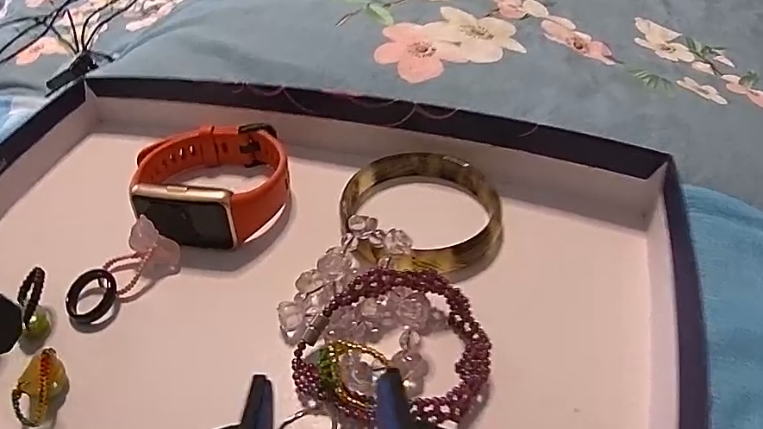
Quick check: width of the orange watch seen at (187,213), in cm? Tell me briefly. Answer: The width of the orange watch seen at (187,213) is 6.2 cm.
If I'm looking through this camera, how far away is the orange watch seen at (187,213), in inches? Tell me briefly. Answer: The orange watch seen at (187,213) lies at roughly 7.5 in from the camera.
